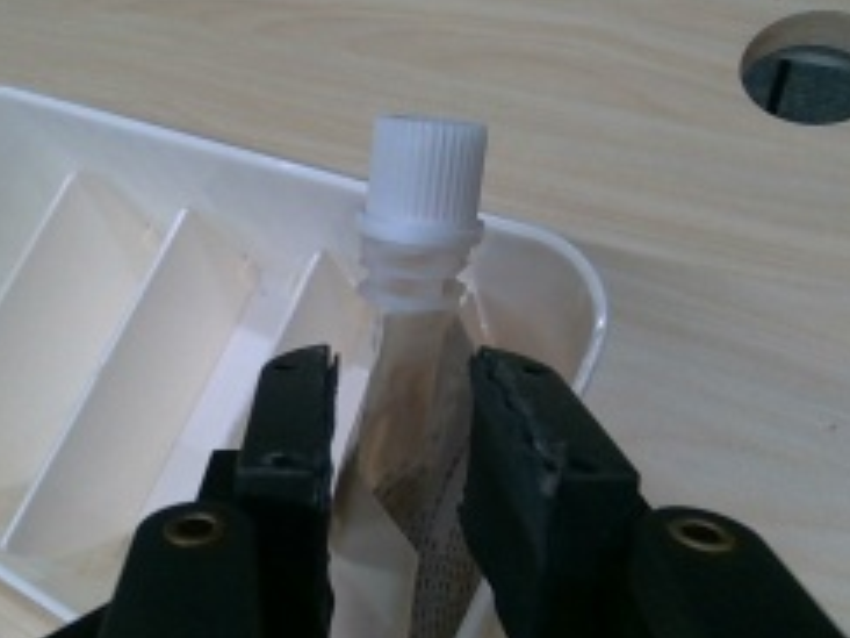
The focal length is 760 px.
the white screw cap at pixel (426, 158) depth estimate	8.8 centimeters
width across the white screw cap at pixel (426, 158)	1.3 centimeters
